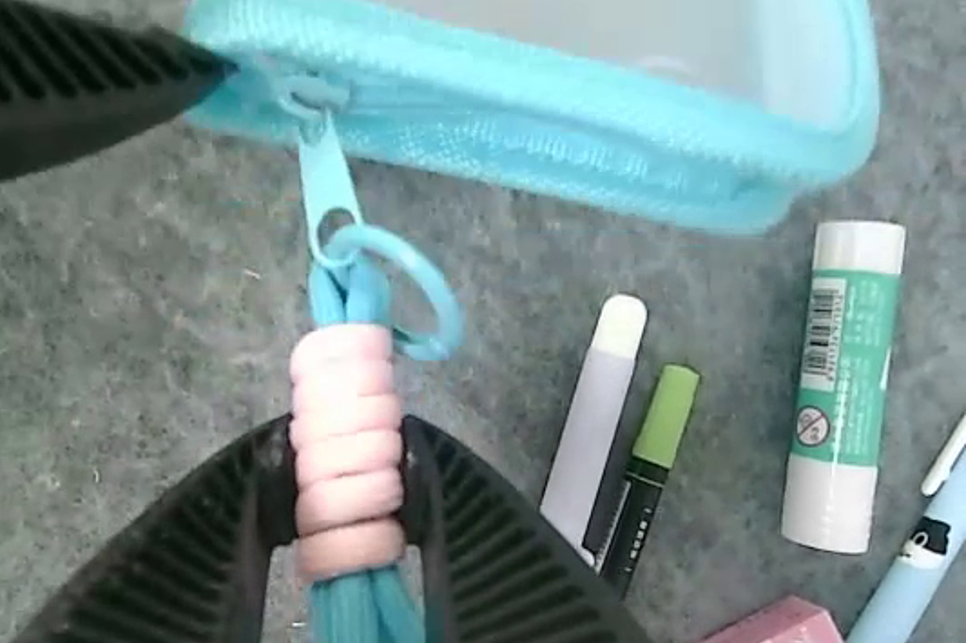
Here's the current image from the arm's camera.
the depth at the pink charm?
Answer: From the look of it, the pink charm is 118 mm from the camera.
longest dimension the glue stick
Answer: End to end, the glue stick spans about 81 mm.
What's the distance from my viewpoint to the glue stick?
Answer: Measured from the camera, the glue stick is 201 mm away.
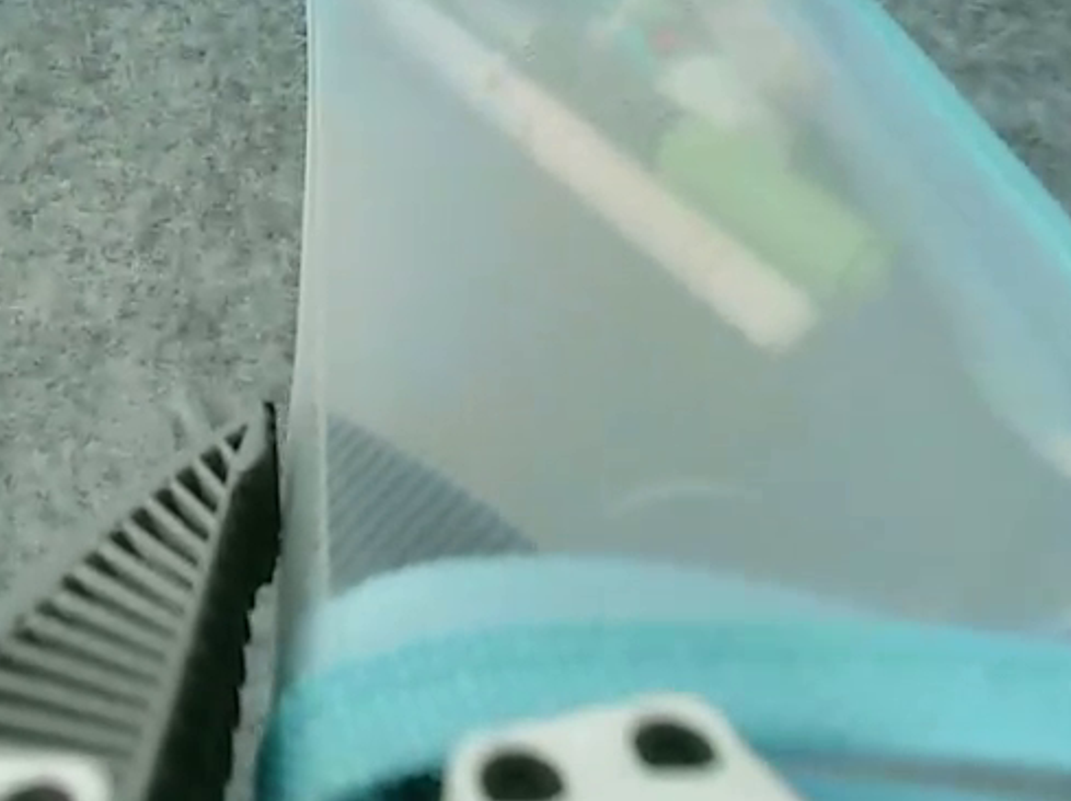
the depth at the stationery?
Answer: From the look of it, the stationery is 183 mm from the camera.
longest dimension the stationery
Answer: End to end, the stationery spans about 109 mm.
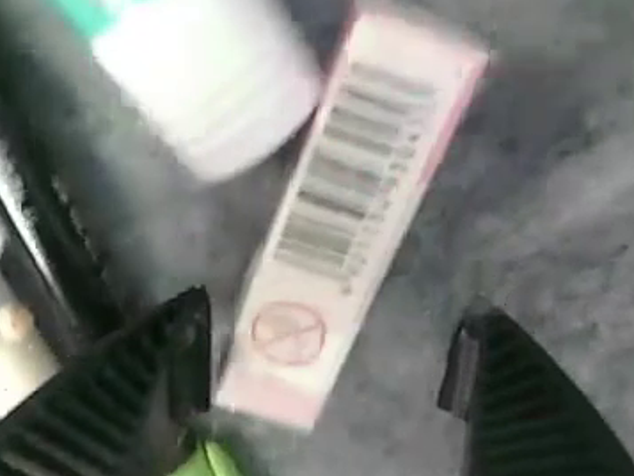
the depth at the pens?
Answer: From the look of it, the pens are 110 mm from the camera.
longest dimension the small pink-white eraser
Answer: End to end, the small pink-white eraser spans about 61 mm.
